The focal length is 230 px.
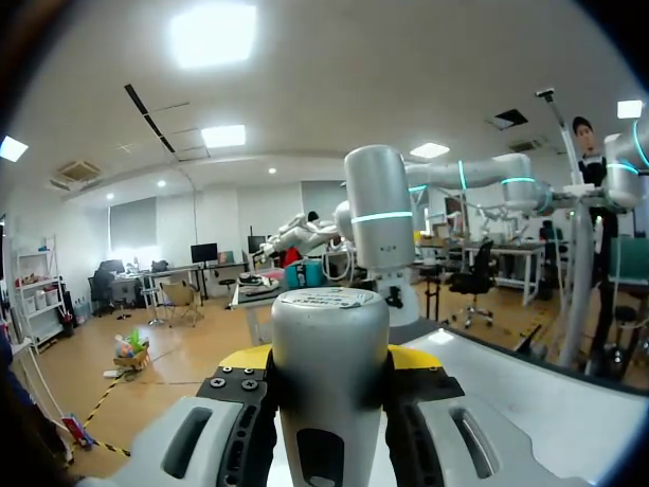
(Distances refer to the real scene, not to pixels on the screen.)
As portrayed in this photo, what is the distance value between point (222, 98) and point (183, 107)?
45.9 cm

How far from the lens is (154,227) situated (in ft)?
13.000

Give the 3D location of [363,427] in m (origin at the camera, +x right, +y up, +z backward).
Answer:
(0.015, -0.077, -0.069)

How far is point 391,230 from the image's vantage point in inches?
12.09

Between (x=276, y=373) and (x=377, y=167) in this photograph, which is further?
(x=377, y=167)

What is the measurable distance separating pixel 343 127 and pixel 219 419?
344.1 cm

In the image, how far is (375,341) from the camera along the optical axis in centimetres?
7.5

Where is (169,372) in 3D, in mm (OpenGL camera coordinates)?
(-1521, -1217, -1514)

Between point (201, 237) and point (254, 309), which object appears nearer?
point (254, 309)

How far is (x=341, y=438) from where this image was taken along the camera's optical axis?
0.066 m

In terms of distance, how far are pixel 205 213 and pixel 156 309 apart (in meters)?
2.348

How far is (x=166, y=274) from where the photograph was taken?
3730mm

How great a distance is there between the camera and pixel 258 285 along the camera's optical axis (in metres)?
1.519

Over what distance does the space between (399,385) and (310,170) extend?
4.810 m

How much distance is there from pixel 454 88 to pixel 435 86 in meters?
0.241

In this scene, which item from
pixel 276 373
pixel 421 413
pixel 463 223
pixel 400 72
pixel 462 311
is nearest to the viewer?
pixel 421 413

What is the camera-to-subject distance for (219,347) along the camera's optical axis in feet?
7.031

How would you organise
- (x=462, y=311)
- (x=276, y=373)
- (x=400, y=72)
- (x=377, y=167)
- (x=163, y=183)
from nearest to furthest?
(x=276, y=373) → (x=377, y=167) → (x=400, y=72) → (x=462, y=311) → (x=163, y=183)

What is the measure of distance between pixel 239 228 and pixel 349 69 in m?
3.901

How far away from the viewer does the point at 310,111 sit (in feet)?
8.062

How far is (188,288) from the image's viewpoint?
2.737 meters

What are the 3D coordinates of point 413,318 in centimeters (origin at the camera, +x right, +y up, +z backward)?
(13.9, -11.7, -31.8)
